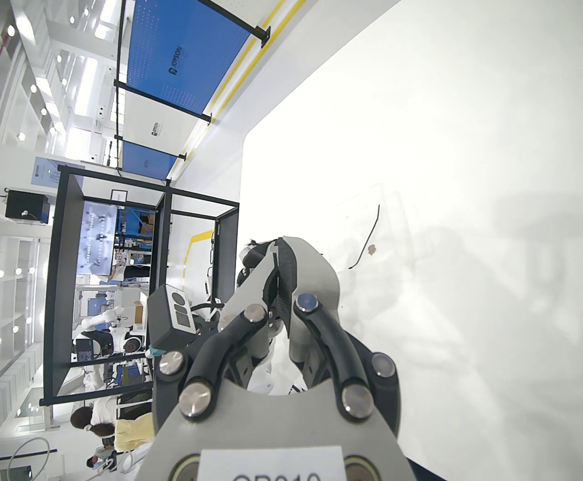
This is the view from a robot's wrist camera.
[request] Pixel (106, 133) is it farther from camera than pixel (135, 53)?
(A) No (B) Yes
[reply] B
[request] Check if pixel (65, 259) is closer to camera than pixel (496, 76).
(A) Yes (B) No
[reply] B
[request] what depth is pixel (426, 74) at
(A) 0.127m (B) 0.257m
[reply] B
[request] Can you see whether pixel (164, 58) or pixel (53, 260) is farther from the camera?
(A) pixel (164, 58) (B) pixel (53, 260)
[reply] A
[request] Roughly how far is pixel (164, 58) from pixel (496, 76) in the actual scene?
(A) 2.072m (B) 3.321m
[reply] B
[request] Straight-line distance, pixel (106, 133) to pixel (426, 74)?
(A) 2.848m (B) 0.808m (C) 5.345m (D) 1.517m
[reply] C
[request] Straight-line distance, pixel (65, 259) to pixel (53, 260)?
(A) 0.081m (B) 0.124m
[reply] A
